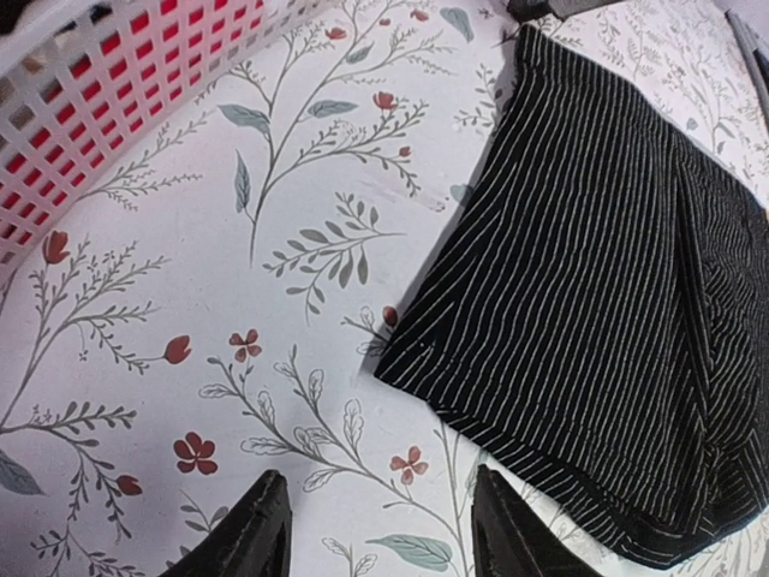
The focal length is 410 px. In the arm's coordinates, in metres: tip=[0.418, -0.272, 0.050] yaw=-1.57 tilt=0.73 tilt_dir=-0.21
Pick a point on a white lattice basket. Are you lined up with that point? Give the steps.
White lattice basket: at (81, 96)
Spot straight below the gripper: (357, 459)
Offset right in the picture ≈ -0.093 m
Offset up in the picture ≈ 0.102 m
Picture right, in the arm's axes = (cos(yaw), sin(yaw)) = (cos(-1.57), sin(-1.57)) = (0.001, -1.000)
Picture up, in the arm's axes = (-sin(yaw), cos(yaw)) = (1.000, 0.001)
Move = offset right × picture right + offset up × picture up = -0.093 × (0.001, -1.000) + 0.102 × (1.000, 0.001) = (0.102, 0.093) m
Goal = tip + move = (0.418, -0.272) + (0.102, 0.093) = (0.520, -0.179) m
Length of the move = √(0.102² + 0.093²) = 0.138 m
Lined up (within 0.02 m)? 0.138 ≥ 0.02, so no
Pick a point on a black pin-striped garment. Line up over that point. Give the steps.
Black pin-striped garment: at (583, 331)
Spot straight below the gripper: (357, 459)
Offset right in the picture ≈ 0.101 m
Offset up in the picture ≈ 0.049 m
Picture right, in the arm's axes = (cos(yaw), sin(yaw)) = (cos(-1.57), sin(-1.57)) = (0.001, -1.000)
Picture up, in the arm's axes = (-sin(yaw), cos(yaw)) = (1.000, 0.001)
Move = offset right × picture right + offset up × picture up = 0.101 × (0.001, -1.000) + 0.049 × (1.000, 0.001) = (0.049, -0.101) m
Goal = tip + move = (0.418, -0.272) + (0.049, -0.101) = (0.467, -0.373) m
Length of the move = √(0.049² + (-0.101)²) = 0.112 m
Lined up already (within 0.02 m)? 0.112 ≥ 0.02, so no
